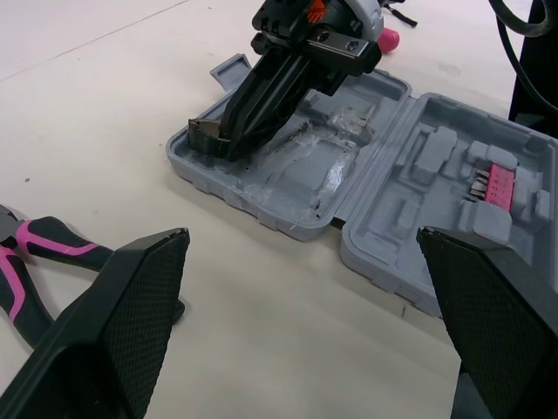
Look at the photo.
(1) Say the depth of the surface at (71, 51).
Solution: ~33.1 cm.
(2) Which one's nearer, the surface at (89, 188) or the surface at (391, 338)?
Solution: The surface at (391, 338).
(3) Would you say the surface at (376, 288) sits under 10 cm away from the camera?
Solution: No.
